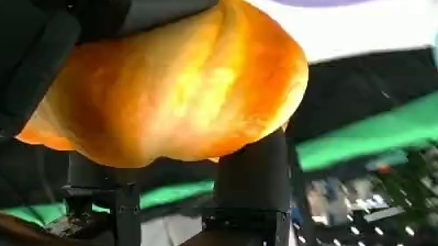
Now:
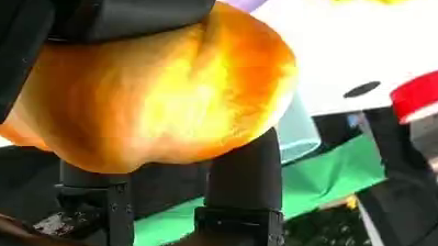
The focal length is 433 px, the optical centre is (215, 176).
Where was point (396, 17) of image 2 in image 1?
out of view
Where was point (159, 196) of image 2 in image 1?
[334, 116]
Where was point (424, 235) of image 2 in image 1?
out of view
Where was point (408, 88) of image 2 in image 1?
out of view
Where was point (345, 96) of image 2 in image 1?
out of view
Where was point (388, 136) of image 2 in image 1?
out of view
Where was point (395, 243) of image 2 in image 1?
out of view
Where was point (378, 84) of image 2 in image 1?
out of view
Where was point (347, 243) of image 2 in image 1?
out of view
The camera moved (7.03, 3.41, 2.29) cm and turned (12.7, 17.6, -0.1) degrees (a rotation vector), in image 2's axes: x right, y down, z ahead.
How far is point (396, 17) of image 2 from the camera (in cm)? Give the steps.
Match in image 1: out of view, so can't triangulate
Depth ≈ 41.4 cm
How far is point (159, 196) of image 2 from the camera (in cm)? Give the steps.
Match in image 1: (334, 116)
Lens distortion: small
With the camera's turn undone = (334, 116) rotated by (-12.7, -17.6, 0.1) degrees = (197, 214)
Parallax in x = 197 - 159 = 38 px
Pixels from centre = 197 - 215 = -18 px
Depth = (focal length × move right - pixels from centre × move ahead) / parallax = (433 × 7.03 - (-18) × 2.29) / 38 = (3043.99 - (-41.22)) / 38 = 3085.21 / 38 = 81.2 cm
